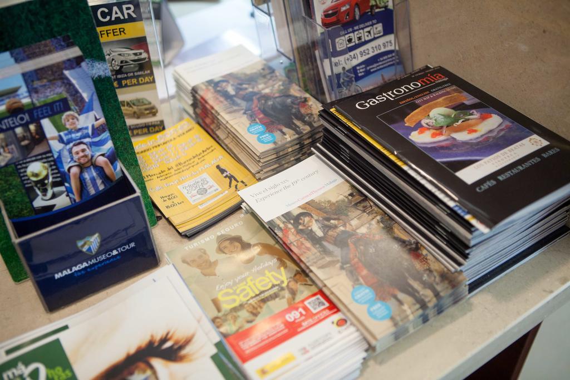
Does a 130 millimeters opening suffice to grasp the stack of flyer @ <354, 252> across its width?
Yes
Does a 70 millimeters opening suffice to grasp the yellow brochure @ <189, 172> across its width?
No
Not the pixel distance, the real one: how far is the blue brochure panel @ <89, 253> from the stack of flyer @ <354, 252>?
24.1 centimeters
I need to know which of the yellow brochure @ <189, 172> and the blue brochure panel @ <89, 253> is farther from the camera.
The yellow brochure
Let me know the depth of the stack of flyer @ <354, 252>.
72.4 centimeters
